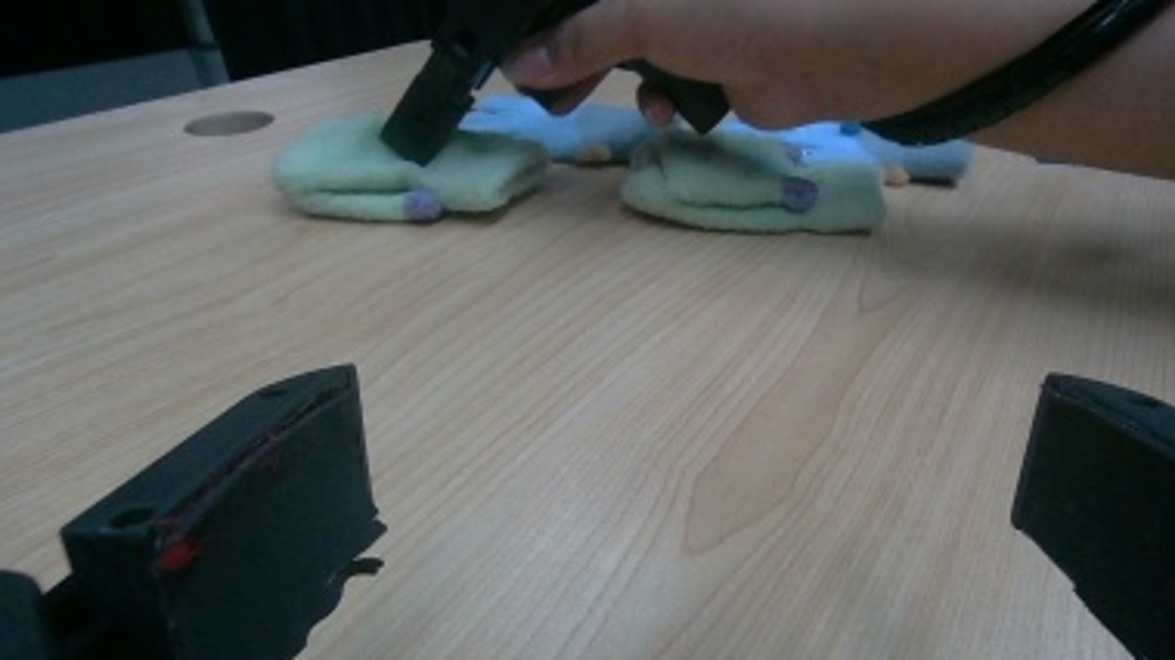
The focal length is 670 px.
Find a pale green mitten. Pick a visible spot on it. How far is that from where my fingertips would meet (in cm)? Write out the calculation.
Where the fingertips would meet: pixel (690, 410), depth ≈ 11.2 cm
Pale green mitten: pixel (342, 178), depth ≈ 28.8 cm
Ahead = object depth - fingertip depth = 28.8 - 11.2 = 17.6 cm
Right of the fingertips ≈ -13.3 cm
Down from the fingertips ≈ -9.0 cm
Straight-line distance = √(ahead² + right² + down²) = √(17.6² + (-13.3)² + (-9.0)²) = 23.8 cm
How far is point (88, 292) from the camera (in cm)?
24.4
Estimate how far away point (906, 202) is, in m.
0.33
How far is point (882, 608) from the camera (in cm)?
14.5
